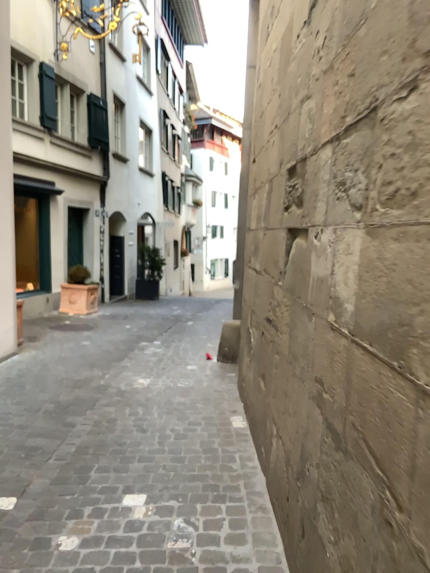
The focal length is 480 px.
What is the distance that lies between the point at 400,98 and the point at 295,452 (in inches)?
53.4

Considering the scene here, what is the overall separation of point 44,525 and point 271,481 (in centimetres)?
105

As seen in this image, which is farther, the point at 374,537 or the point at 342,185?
the point at 342,185

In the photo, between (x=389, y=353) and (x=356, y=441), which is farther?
(x=356, y=441)

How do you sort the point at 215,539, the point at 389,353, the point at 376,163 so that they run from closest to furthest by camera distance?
the point at 389,353, the point at 376,163, the point at 215,539

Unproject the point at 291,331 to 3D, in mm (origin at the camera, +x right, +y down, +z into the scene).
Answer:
(339, 224, 2115)

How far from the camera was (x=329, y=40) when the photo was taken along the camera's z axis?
5.85 ft

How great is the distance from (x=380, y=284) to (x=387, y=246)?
0.30 ft

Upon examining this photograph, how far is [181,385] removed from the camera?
170 inches

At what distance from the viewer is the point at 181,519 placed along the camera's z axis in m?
2.19

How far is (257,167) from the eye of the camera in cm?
369

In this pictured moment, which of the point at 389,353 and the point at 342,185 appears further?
the point at 342,185

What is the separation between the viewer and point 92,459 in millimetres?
2824

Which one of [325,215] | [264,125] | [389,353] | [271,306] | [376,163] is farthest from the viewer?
[264,125]

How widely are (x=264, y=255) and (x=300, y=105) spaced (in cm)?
115

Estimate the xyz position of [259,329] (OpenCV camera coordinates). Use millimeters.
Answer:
(299, 320, 3152)

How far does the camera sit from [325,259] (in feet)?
5.37

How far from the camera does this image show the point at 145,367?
194 inches

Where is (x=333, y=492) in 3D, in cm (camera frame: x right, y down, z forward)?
(34, 61, 137)

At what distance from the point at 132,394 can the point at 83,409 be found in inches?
19.9

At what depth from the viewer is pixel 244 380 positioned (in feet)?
12.0

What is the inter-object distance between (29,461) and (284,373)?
5.43ft

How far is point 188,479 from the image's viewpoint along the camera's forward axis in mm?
2566
